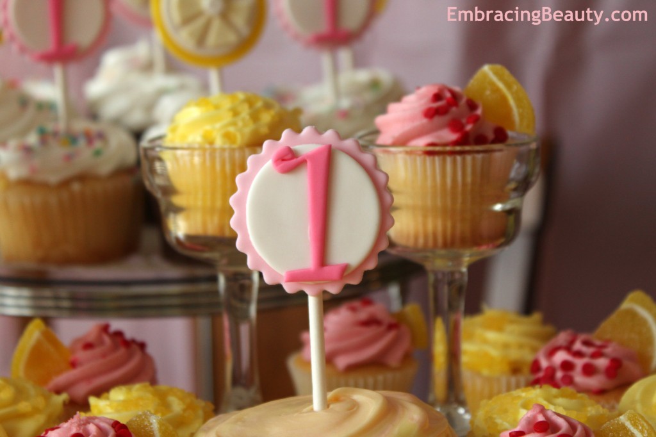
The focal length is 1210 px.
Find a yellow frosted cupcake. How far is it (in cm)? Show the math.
Location: (215, 157)
Endpoints: (170, 237), (252, 93)
Span in pixels = √((252 − 170)² + (237 − 93)²) = 166 px
Actual span ≈ 6.9 cm
Depth = focal length × actual span / span in pixels = 1210 × 6.9 / 166 = 50.3 cm
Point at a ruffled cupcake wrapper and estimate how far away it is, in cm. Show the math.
Location: (202, 189)
Endpoints: (187, 235), (218, 148)
Span in pixels = √((218 − 187)² + (235 − 148)²) = 92 px
Actual span ≈ 3.8 cm
Depth = focal length × actual span / span in pixels = 1210 × 3.8 / 92 = 50.0 cm
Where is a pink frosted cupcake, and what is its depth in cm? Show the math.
Location: (359, 351)
Endpoints: (287, 360), (410, 343)
Span in pixels = √((410 − 287)² + (360 − 343)²) = 124 px
Actual span ≈ 6.1 cm
Depth = focal length × actual span / span in pixels = 1210 × 6.1 / 124 = 59.5 cm
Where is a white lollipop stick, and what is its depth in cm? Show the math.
Location: (317, 352)
Endpoints: (314, 296), (321, 410)
Span in pixels = √((321 − 314)² + (410 − 296)²) = 114 px
Actual span ≈ 4.0 cm
Depth = focal length × actual span / span in pixels = 1210 × 4.0 / 114 = 42.5 cm
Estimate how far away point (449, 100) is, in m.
0.49
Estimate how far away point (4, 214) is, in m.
0.80
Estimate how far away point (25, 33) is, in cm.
70.7
